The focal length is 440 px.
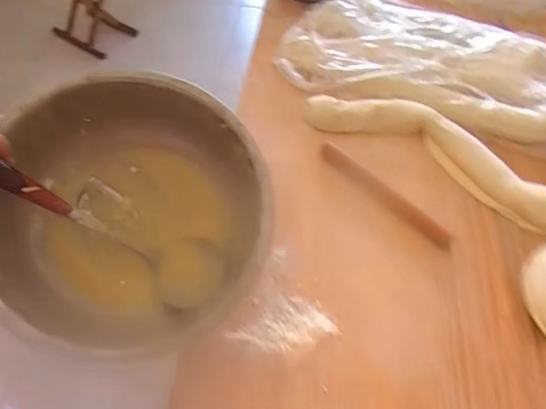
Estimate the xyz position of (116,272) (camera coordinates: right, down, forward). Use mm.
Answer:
(-201, 88, 573)

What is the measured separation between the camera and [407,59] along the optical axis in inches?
37.67

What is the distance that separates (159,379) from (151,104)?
0.81 metres

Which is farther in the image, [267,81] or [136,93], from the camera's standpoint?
[267,81]

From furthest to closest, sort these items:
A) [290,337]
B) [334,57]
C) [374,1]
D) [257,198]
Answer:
[374,1] → [334,57] → [290,337] → [257,198]

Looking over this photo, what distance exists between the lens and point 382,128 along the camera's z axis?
850 millimetres

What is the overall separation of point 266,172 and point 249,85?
53.1 centimetres

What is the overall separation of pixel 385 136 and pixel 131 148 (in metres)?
0.47

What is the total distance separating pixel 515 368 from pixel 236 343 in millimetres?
383

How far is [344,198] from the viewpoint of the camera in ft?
2.49

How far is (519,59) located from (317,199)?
0.58m

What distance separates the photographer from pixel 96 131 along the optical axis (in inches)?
24.84

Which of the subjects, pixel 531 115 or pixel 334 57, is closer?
pixel 531 115

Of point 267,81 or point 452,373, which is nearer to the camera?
point 452,373

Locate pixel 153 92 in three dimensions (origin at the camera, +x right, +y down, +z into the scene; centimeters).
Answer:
(-15.3, -14.4, 57.0)

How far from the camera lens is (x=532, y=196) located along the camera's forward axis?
0.74 m

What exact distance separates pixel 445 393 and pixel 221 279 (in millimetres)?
341

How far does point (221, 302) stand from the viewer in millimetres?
550

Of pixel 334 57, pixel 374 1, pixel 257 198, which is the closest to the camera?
pixel 257 198

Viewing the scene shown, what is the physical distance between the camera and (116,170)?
2.074 feet

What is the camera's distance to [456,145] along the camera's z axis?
2.662ft

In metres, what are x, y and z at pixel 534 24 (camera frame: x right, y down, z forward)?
(0.683, -0.472, 1.164)

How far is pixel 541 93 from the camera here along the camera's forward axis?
0.88 m
